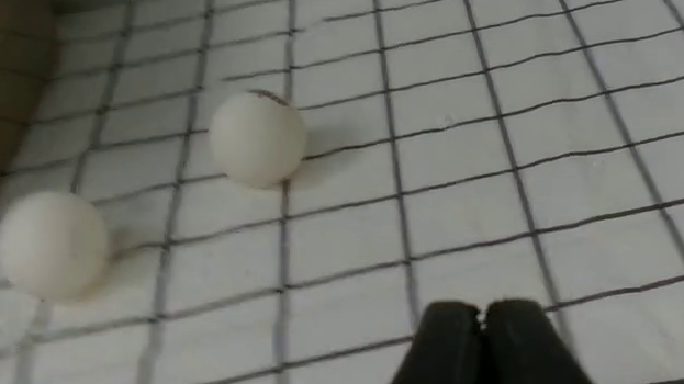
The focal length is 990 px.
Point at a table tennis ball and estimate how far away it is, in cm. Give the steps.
Pixel: (256, 128)
Opposite edges: (214, 117), (300, 160)
Span in the image = √((300 - 214)² + (160 - 117)²) = 96 px
Physical span ≈ 4.0 cm
Depth = focal length · physical span / span in the image = 990 · 4.0 / 96 = 41.2 cm
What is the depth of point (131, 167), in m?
0.456
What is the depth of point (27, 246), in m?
0.374
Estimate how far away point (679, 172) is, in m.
0.381
